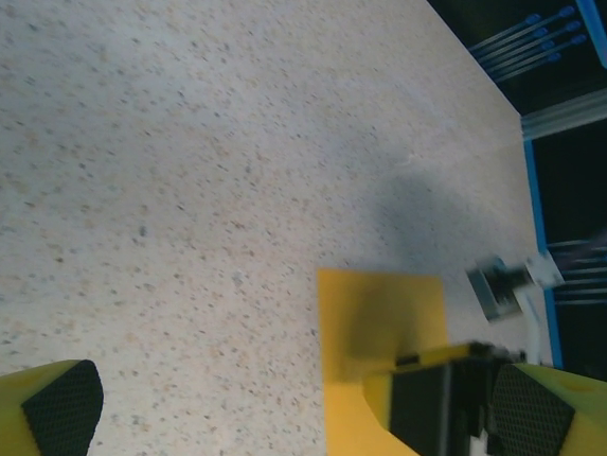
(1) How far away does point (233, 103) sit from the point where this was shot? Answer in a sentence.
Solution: Along the camera's viewing axis, point (233, 103) is 26.9 cm out.
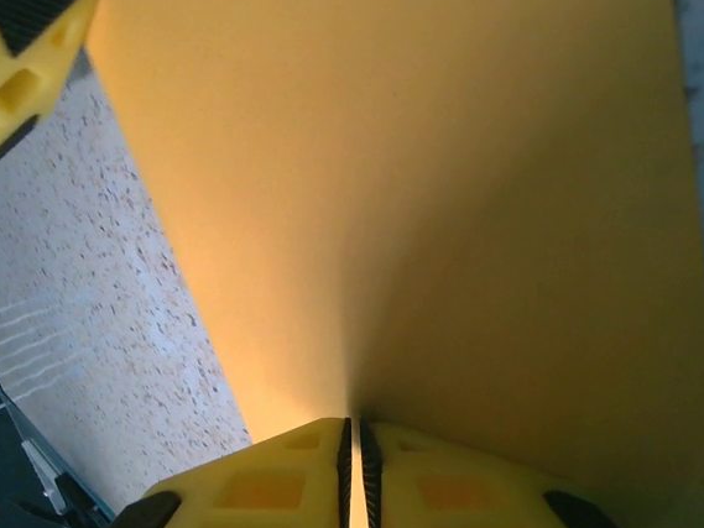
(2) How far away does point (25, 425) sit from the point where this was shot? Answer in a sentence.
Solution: Along the camera's viewing axis, point (25, 425) is 52.6 cm out.
